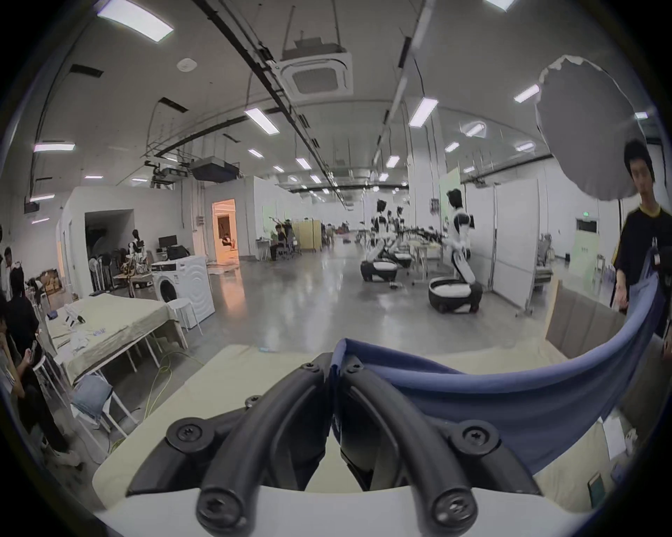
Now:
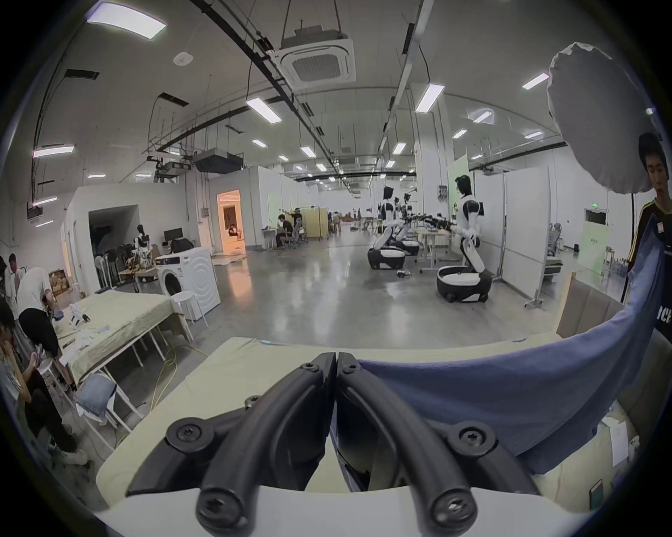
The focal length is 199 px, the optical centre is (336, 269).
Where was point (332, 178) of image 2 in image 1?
[326, 190]
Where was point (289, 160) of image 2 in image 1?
[284, 171]
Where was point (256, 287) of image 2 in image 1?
[249, 297]
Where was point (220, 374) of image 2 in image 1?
[219, 379]
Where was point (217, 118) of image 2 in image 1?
[216, 127]
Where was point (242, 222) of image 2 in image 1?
[236, 232]
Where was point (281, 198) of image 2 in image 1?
[276, 209]
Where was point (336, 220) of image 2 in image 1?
[329, 233]
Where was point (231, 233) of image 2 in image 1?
[225, 243]
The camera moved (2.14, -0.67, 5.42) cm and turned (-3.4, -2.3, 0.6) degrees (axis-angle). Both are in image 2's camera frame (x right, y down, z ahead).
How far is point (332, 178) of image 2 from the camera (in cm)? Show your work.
Match in image 1: (326, 190)
Lens distortion: small
Corrected for the turn = (326, 190) rotated by (3.4, 2.3, -0.6) degrees = (333, 176)
Parallax in y = 176 - 178 = -2 px, too small to triangulate
Depth ≈ 751.7 cm
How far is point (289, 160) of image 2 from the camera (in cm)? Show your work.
Match in image 1: (284, 171)
Lens distortion: too large to triangulate
Depth ≈ 741.8 cm
